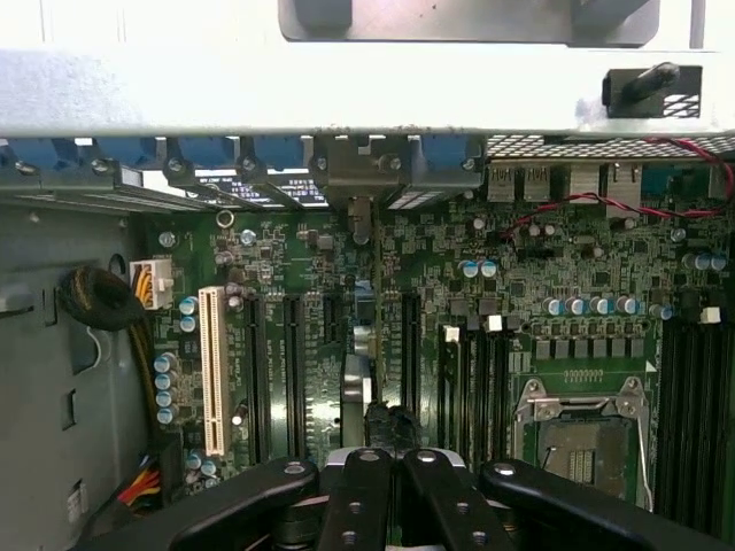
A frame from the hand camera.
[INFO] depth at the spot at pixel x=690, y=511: 10.0 inches
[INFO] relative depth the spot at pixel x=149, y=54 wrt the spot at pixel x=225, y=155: -1.3 inches
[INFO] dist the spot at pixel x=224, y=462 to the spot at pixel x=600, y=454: 8.1 inches
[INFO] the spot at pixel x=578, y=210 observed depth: 9.4 inches
